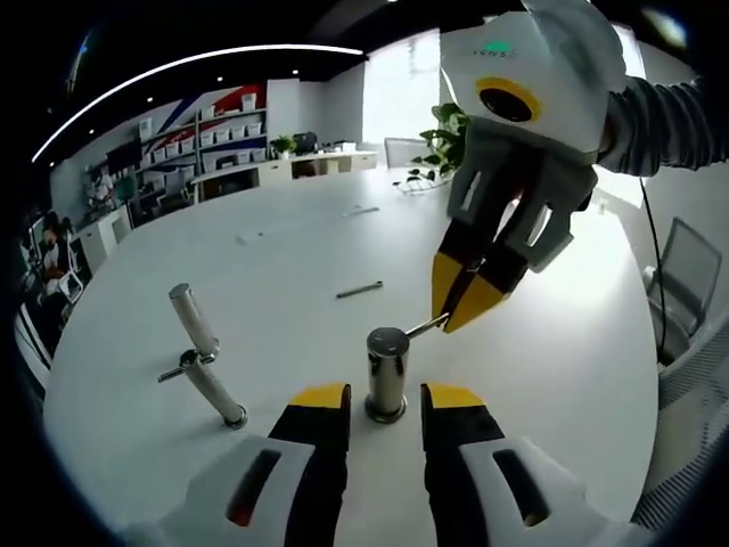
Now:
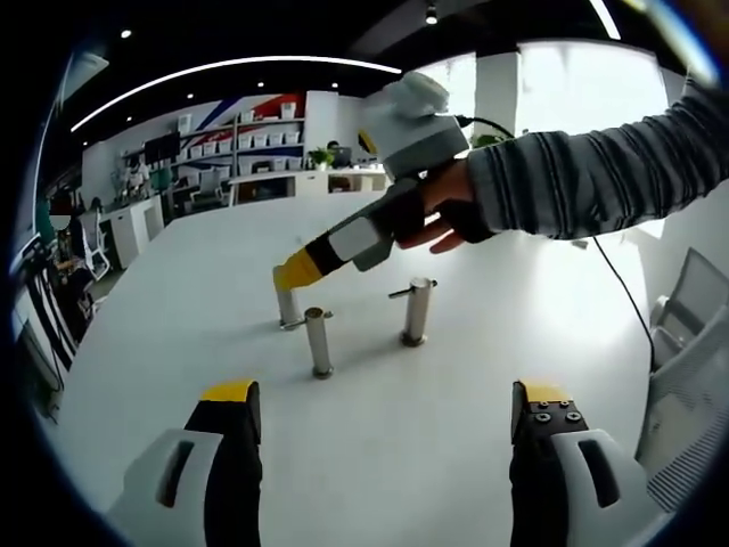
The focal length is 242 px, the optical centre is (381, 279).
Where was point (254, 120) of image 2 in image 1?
[215, 115]
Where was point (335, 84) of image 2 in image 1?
[296, 71]
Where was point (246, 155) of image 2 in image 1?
[209, 152]
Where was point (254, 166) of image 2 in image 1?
[218, 162]
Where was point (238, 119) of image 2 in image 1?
[199, 116]
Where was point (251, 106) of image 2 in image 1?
[211, 102]
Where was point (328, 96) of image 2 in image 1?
[289, 83]
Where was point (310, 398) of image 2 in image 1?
[223, 453]
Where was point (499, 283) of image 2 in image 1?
hidden
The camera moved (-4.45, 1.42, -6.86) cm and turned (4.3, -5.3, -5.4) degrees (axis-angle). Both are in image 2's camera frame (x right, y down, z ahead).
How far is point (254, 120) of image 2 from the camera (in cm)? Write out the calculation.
Same point in image 1: (215, 115)
Lens distortion: too large to triangulate
Estimated depth ≈ 363.5 cm
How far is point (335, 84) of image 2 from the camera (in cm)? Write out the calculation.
Same point in image 1: (296, 71)
Lens distortion: too large to triangulate
Estimated depth ≈ 410.4 cm
